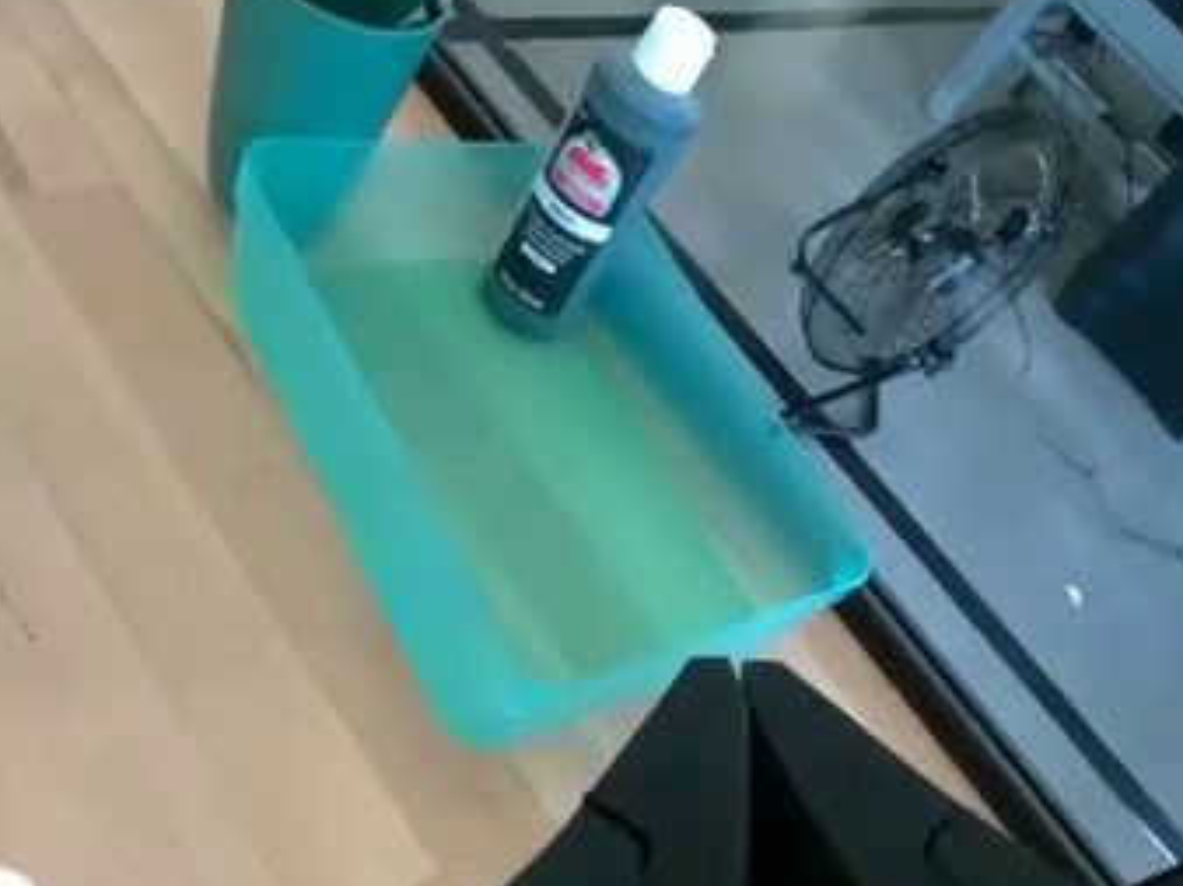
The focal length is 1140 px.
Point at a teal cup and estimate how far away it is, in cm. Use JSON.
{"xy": [288, 92], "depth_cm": 44.2}
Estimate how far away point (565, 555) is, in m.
0.49
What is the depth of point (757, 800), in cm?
8.7
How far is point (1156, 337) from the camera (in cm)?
266.4
